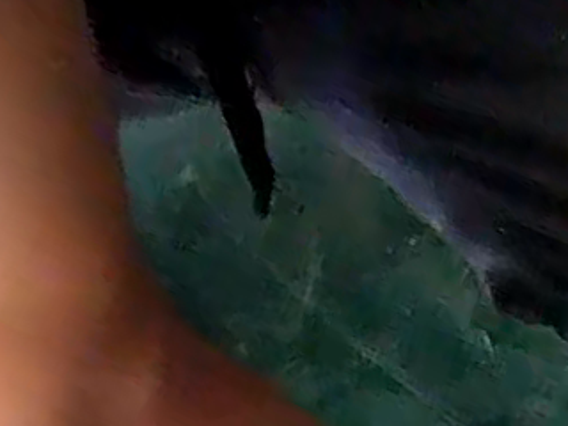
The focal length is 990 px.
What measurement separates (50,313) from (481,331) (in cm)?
49.1

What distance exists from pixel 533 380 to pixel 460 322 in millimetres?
66

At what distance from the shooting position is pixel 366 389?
26.80 inches

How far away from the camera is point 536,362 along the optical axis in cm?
68.4

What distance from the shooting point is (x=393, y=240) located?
719mm

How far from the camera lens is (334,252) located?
70.7 cm

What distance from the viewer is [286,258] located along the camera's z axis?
695mm

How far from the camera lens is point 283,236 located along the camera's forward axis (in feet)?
2.290

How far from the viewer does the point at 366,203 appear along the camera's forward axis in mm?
724

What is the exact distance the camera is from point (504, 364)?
2.252 feet

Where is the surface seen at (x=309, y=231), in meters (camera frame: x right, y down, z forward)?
(0.019, 0.014, 0.706)

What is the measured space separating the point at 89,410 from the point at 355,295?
44.7 cm

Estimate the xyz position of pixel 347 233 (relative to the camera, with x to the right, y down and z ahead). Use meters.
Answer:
(0.046, 0.015, 0.714)

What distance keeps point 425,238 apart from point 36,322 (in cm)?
49.8

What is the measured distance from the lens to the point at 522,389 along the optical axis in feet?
2.224

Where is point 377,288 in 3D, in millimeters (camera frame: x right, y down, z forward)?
(67, 55, 707)
